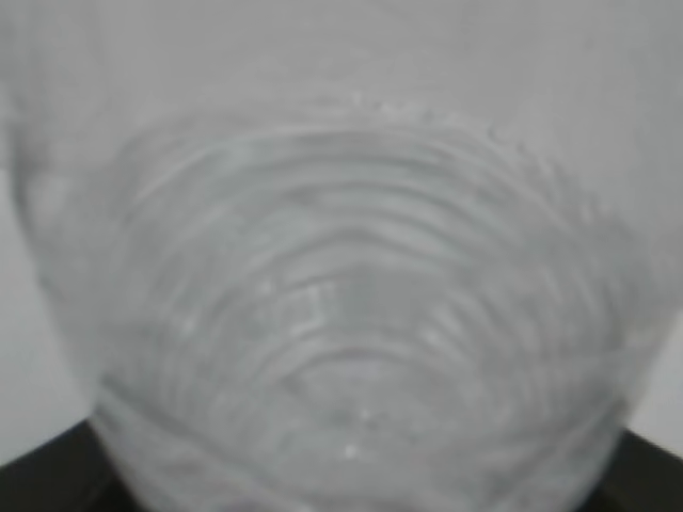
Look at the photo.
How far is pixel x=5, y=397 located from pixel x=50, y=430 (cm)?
4.1 cm
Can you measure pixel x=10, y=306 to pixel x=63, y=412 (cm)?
11.2 cm
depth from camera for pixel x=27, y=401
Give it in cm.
30.9 cm
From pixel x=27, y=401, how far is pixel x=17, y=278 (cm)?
12.5 cm
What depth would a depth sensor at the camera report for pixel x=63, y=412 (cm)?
30.5 cm
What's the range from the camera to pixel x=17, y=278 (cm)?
39.7 cm
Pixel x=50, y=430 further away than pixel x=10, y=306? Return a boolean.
False
